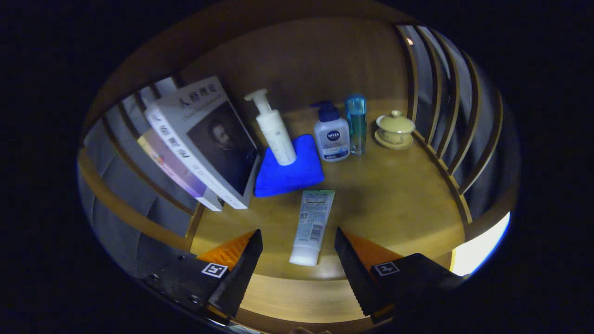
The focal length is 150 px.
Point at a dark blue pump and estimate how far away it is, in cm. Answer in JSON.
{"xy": [331, 135], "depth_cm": 24.7}
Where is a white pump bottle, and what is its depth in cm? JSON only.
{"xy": [273, 128], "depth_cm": 24.8}
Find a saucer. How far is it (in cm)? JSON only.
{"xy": [395, 146], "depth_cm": 26.4}
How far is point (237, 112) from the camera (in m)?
0.30
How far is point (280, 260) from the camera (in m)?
0.19
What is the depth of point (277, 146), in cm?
27.6
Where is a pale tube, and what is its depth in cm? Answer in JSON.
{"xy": [312, 226], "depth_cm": 19.6}
